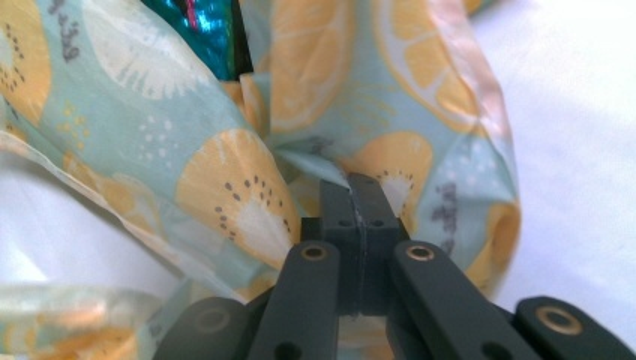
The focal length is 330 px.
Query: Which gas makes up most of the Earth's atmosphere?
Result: Nitrogen makes up most of the Earth's atmosphere.
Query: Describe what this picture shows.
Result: A black robot gripper is pinching a thin, pale blue-green bag-like material printed with yellow-orange fruit slices, over a white surface, with something shiny and teal near the top.
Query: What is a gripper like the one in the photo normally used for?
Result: It is used to grasp, hold and move objects.
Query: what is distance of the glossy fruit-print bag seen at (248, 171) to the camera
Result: 8.7 centimeters
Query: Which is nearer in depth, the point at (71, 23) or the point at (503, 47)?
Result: The point at (71, 23)
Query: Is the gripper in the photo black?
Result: Yes, it is.
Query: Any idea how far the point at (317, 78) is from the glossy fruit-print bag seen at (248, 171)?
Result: 5.2 centimeters
